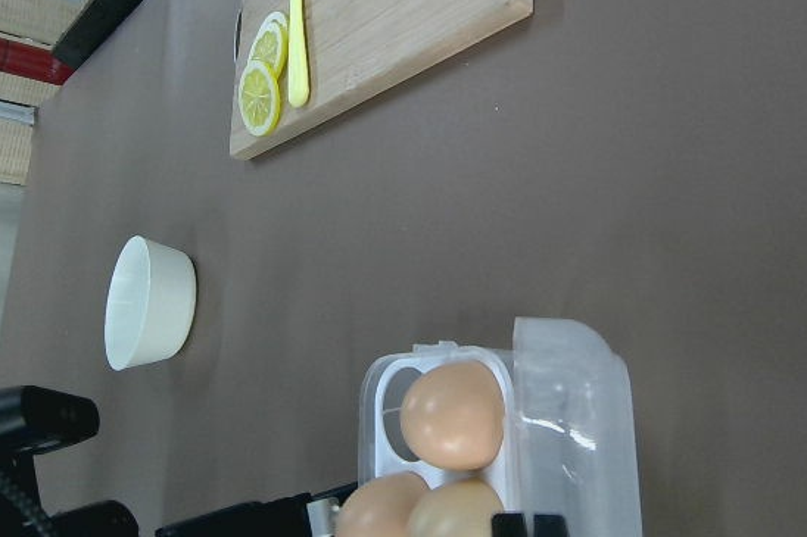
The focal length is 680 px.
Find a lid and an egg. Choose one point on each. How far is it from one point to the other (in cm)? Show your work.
Lid: pixel (572, 381), depth ≈ 19.4 cm
Egg: pixel (454, 408), depth ≈ 23.1 cm
Difference in the image plane ≈ 4.0 cm
Depth difference = 23.1 - 19.4 = 3.7 cm
Distance = √(difference in the image plane² + depth difference²) = √(4.0² + 3.7²) = 5.4 cm
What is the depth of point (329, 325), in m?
0.440
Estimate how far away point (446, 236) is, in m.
0.368
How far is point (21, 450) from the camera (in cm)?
31.5
